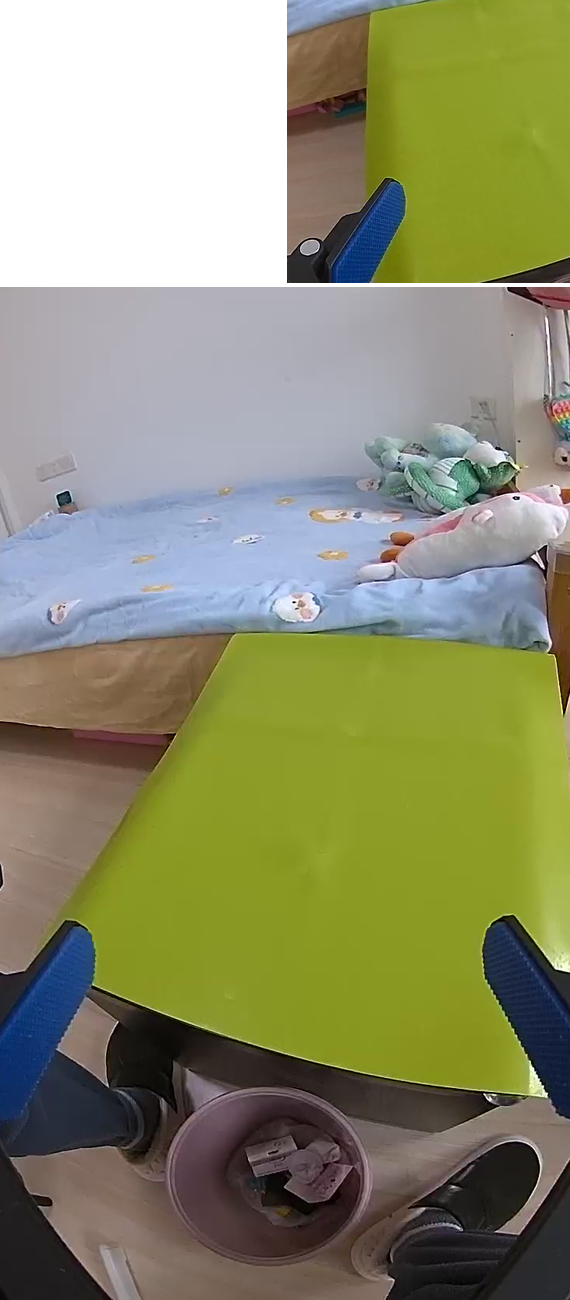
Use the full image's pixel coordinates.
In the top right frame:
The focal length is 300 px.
[INFO] measured distance the lime-green table @ (505,111) to the surface at (441,16): 29.3 cm
[INFO] the lime-green table @ (505,111) depth estimate: 42.8 cm
[INFO] direct distance the surface at (302,26)–the surface at (303,187): 47.1 cm
